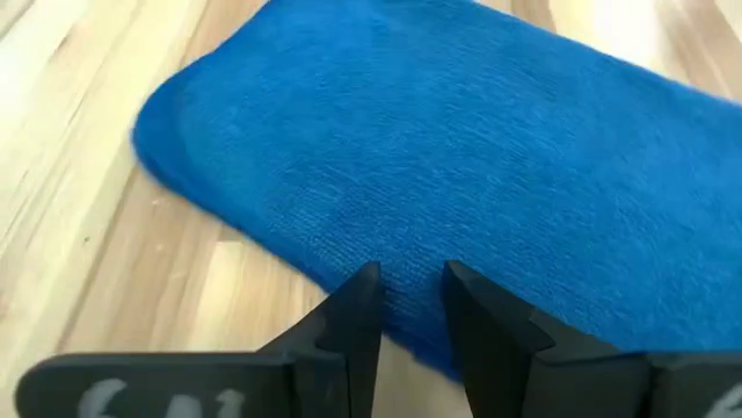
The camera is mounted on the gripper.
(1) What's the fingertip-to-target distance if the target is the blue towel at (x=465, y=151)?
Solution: 51mm.
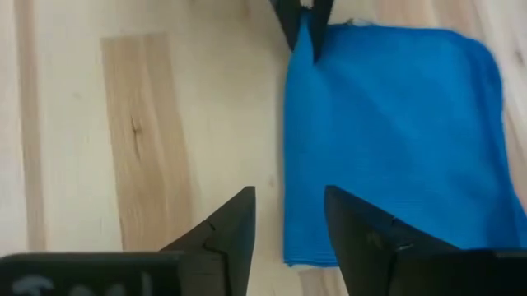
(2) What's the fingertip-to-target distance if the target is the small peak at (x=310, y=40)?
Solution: 101mm.
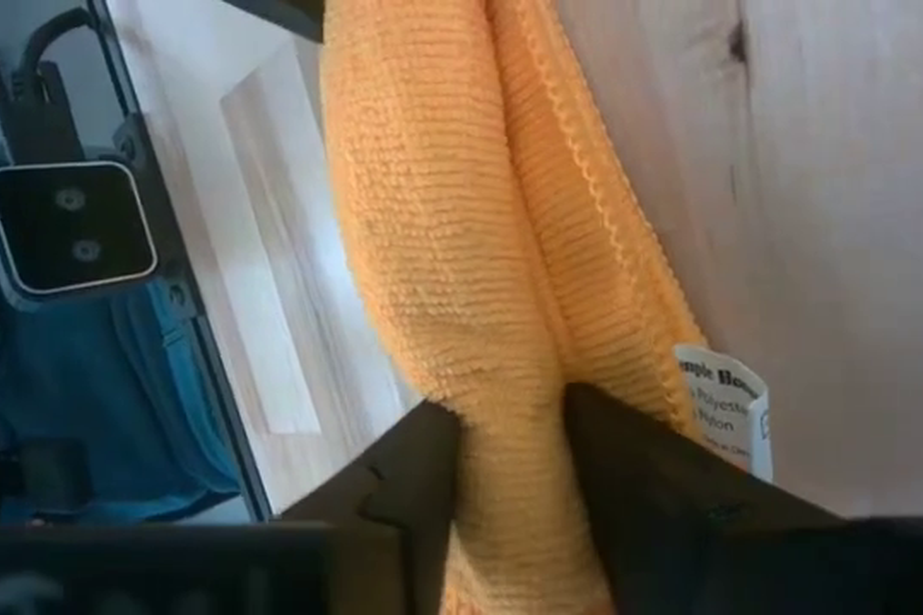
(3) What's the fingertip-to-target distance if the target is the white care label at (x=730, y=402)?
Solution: 41mm.
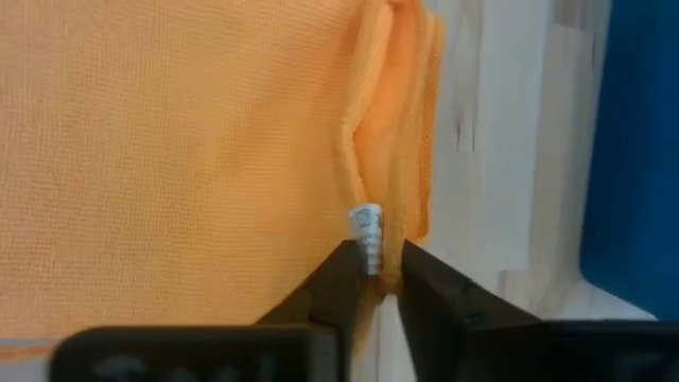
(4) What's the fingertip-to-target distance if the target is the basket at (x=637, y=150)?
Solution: 183mm.
